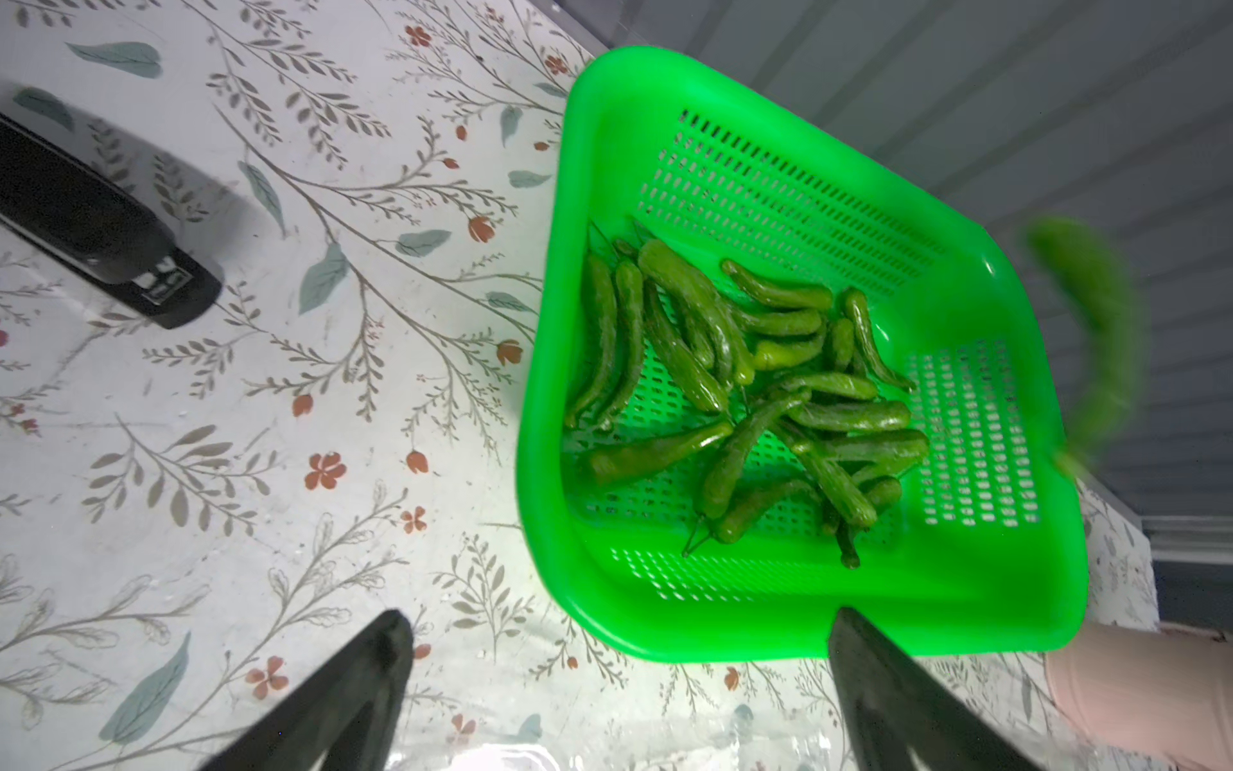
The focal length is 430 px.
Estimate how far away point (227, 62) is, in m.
0.224
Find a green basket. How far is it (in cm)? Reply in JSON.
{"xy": [682, 153], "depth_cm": 25.9}
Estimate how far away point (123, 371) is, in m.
0.180
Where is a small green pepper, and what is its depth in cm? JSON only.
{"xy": [777, 295], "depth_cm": 32.4}
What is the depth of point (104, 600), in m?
0.163
